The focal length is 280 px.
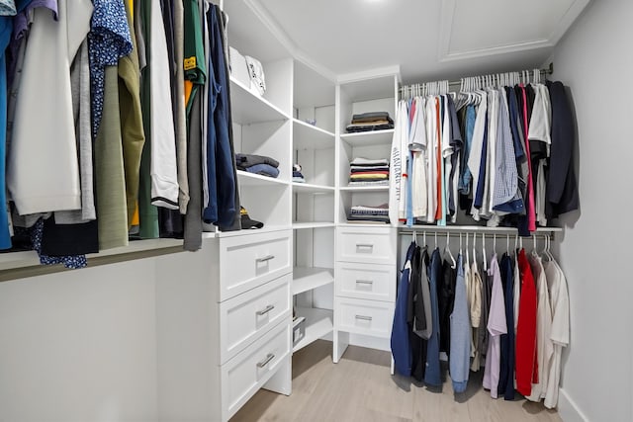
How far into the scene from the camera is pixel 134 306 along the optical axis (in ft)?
3.95

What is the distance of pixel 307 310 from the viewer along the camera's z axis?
2383mm

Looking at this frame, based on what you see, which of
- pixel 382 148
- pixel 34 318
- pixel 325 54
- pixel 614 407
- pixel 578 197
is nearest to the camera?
pixel 34 318

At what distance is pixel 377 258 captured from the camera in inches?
76.9

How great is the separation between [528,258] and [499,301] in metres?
0.39

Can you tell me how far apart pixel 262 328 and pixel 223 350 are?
0.27 meters

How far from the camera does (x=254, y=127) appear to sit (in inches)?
69.4

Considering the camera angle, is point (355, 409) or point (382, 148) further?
point (382, 148)

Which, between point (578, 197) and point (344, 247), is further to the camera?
point (344, 247)

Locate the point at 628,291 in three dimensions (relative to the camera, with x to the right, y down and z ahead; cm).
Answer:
(123, 31, 109)

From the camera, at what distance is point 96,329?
1079mm

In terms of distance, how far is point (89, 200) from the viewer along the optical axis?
1.83ft

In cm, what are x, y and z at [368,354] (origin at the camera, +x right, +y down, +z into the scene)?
(41, 113, 218)

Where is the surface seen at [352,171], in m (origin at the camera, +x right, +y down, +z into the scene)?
(0.28, -0.31, 2.16)

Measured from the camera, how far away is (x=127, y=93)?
0.67 metres

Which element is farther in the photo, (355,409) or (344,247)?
(344,247)

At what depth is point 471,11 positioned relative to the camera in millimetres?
1353

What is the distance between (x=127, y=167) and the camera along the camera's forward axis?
0.66 metres

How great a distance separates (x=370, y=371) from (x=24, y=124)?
211cm

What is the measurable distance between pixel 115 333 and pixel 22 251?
2.29ft

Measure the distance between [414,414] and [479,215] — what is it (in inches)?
46.4

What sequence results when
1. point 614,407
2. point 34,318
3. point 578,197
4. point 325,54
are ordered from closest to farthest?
1. point 34,318
2. point 614,407
3. point 578,197
4. point 325,54

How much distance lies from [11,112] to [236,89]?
2.87ft
